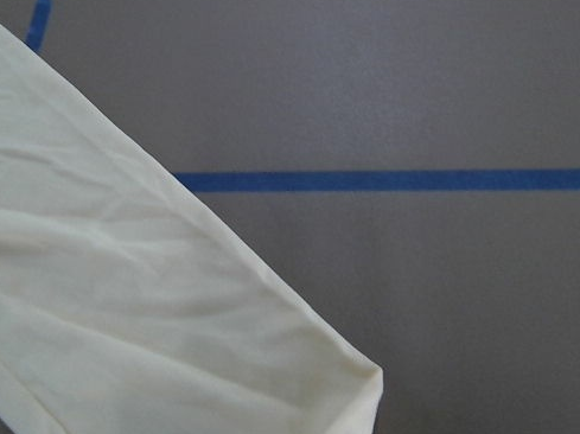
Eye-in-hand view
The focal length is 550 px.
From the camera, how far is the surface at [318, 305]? 23.0 cm.
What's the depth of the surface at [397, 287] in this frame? 23.2 cm.
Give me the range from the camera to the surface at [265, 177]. 25.5 cm.
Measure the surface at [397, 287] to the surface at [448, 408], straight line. 5.0 cm.
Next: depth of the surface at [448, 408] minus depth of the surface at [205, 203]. -3.9 cm.
